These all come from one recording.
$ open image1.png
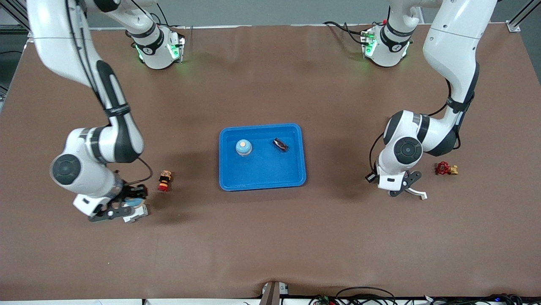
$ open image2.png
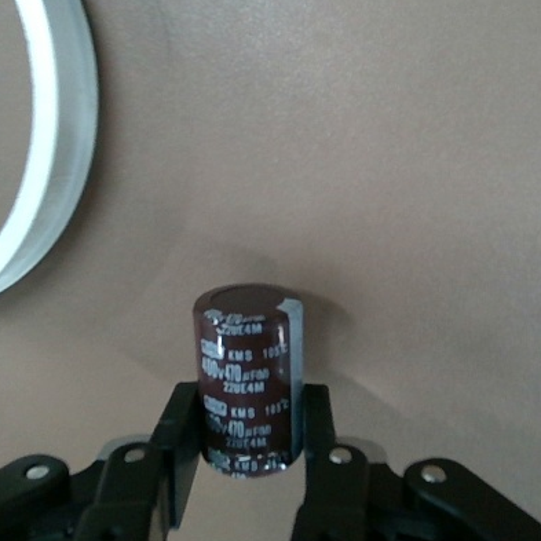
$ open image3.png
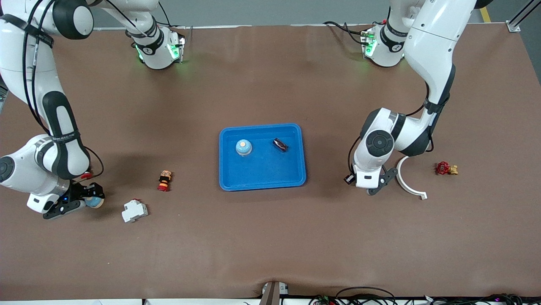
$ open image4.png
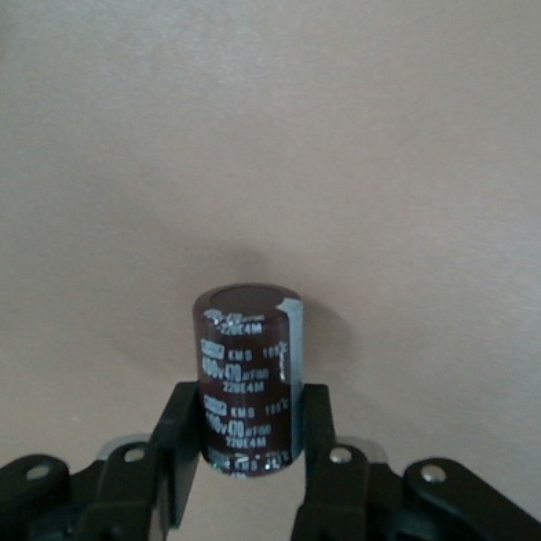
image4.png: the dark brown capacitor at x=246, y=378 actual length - 5.1 cm
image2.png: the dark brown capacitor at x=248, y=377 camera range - 13.7 cm
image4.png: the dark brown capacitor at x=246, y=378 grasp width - 2.8 cm
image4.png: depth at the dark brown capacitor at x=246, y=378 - 13.6 cm
